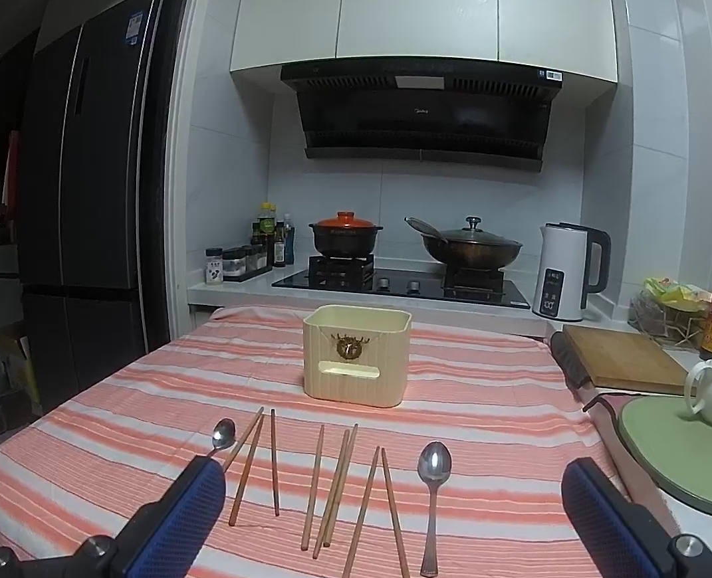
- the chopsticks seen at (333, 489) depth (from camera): 41cm
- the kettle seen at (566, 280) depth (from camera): 92cm
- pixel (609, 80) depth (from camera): 96cm
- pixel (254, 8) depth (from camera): 117cm
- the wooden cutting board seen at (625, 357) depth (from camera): 63cm
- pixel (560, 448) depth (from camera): 48cm
